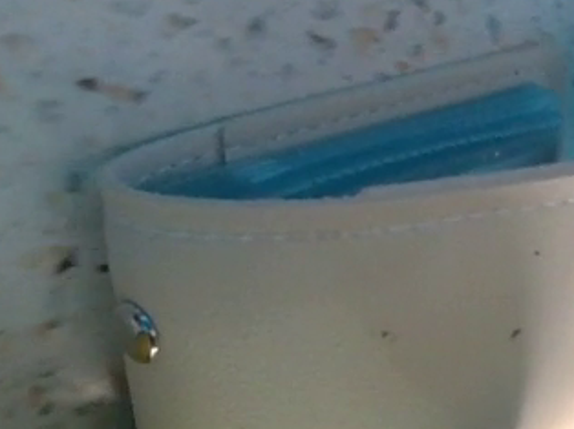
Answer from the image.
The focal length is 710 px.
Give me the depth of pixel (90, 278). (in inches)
I'd say 3.2 in.
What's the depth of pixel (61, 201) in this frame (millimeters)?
It's 76 mm away.
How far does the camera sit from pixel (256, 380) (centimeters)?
About 7.5 cm.
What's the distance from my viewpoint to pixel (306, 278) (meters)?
Approximately 0.070 m.
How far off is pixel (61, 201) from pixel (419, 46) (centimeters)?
Best guess: 4.9 cm.
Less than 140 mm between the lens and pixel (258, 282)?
yes
